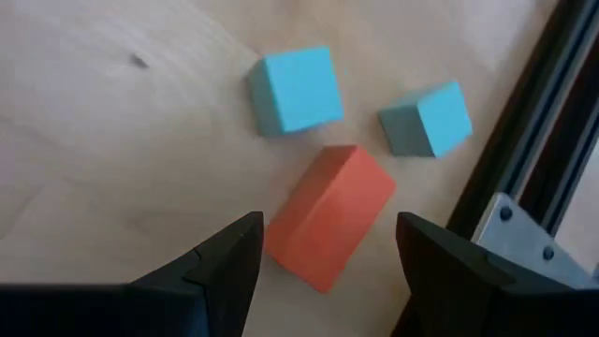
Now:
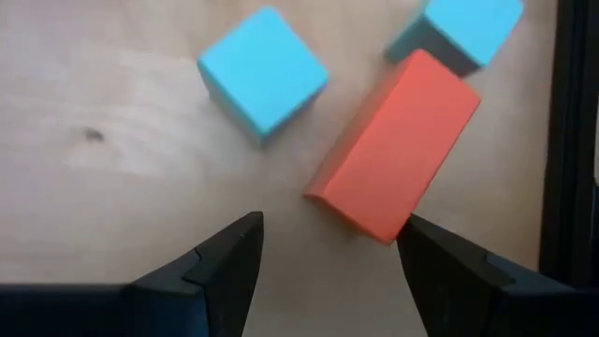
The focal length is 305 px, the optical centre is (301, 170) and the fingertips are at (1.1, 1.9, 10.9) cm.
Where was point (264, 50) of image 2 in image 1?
[311, 75]
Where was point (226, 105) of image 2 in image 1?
[260, 95]
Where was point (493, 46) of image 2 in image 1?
[447, 145]
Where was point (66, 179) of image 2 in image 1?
[98, 86]
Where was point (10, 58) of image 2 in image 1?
out of view
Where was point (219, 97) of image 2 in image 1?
[257, 87]
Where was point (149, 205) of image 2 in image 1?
[157, 139]
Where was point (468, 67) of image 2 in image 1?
[427, 152]
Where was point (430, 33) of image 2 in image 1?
[414, 118]
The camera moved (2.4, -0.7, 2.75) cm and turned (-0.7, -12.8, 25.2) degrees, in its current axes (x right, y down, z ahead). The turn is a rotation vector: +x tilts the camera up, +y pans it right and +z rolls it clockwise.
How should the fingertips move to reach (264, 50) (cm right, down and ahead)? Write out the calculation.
Same point in image 1: (311, 75)
Lens distortion: small
Without the rotation = (311, 75) rotated by (0.7, 12.8, -25.2) degrees = (335, 59)
Parallax in x = 335 − 264 = 71 px
Pixels from centre = 335 − 301 = 34 px
Depth = (focal length × move right − pixels from centre × move ahead) ÷ parallax = (305 × 2.4 − 34 × 2.75) ÷ 71 = (732 − 93.5) ÷ 71 = 638.5 ÷ 71 = 9.0 cm
Right of the camera = (x − centre x) × depth ÷ focal length = (264 − 301) × 9.0 ÷ 305 = -1.1 cm
Down from the camera = (y − centre y) × depth ÷ focal length = (50 − 170) × 9.0 ÷ 305 = -3.5 cm
Offset = (right, down, depth) − fingertips = (-1.1, -3.5, 9.0) − (1.1, 1.9, 10.9) = (-2.2, -5.4, -1.9) cm
Would the fingertips close on that exact spot? no
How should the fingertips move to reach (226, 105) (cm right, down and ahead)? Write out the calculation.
Same point in image 1: (260, 95)
Lens distortion: small
Without the rotation = (260, 95) rotated by (0.7, 12.8, -25.2) degrees = (298, 102)
Parallax in x = 298 − 226 = 72 px
Pixels from centre = 298 − 301 = -3 px
Depth = (focal length × move right − pixels from centre × move ahead) ÷ parallax = (305 × 2.4 − (-3) × 2.75) ÷ 72 = (732 − (-8.25)) ÷ 72 = 740.25 ÷ 72 = 10.3 cm
Right of the camera = (x − centre x) × depth ÷ focal length = (226 − 301) × 10.3 ÷ 305 = -2.5 cm
Down from the camera = (y − centre y) × depth ÷ focal length = (105 − 170) × 10.3 ÷ 305 = -2.2 cm
Offset = (right, down, depth) − fingertips = (-2.5, -2.2, 10.3) − (1.1, 1.9, 10.9) = (-3.6, -4.1, -0.6) cm
Would the fingertips close on that exact spot? no
